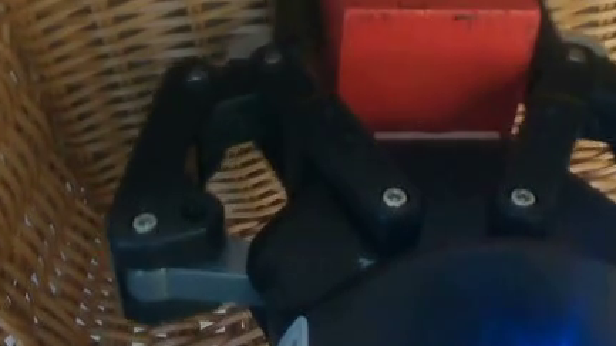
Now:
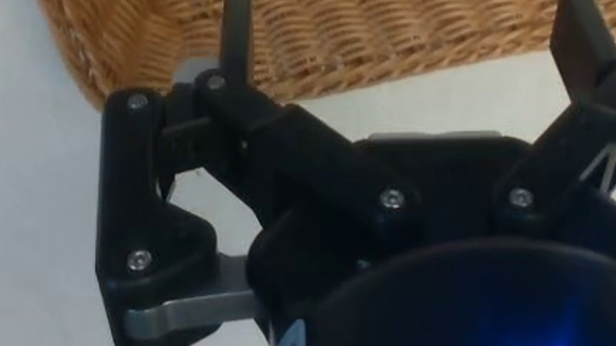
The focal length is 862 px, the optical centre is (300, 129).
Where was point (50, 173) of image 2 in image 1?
out of view
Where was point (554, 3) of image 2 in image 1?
out of view
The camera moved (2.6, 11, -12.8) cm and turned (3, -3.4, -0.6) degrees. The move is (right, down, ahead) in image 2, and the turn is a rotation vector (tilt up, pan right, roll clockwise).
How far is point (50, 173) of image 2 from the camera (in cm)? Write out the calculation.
In image 1: out of view, so can't triangulate
Depth by eye ≈ 49.8 cm
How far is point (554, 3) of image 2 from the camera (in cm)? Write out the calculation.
In image 1: out of view, so can't triangulate
Depth by eye ≈ 40.5 cm
